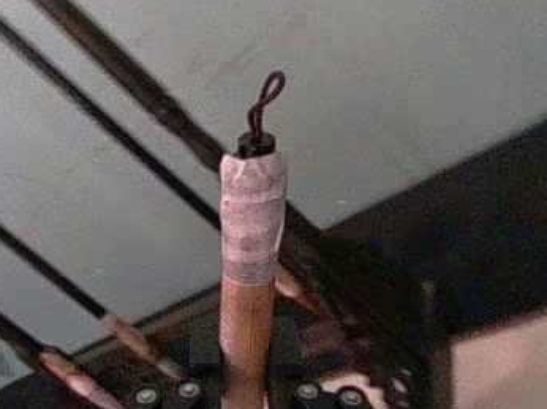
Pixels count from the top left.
What's the straight distance from the surface at (x=127, y=248) over to the surface at (x=451, y=179) in cm? Roughly is fine. 33 centimetres
From where this photo was taken, how far away is the surface at (x=49, y=188) in cm? Roughly is fine. 59 centimetres
What's farther from the viewpoint: the surface at (x=451, y=179) or the surface at (x=127, y=248)? the surface at (x=127, y=248)
In this picture, how far from the camera is the surface at (x=373, y=330) in cm? Roughly is fine. 31 centimetres
Estimate the real-world distance between the surface at (x=522, y=40) and the surface at (x=328, y=408). (in cm) Roughly is fine. 33 centimetres
Guess how far the surface at (x=522, y=40) is from the lens. (in cm) Roughly is fine. 39 centimetres
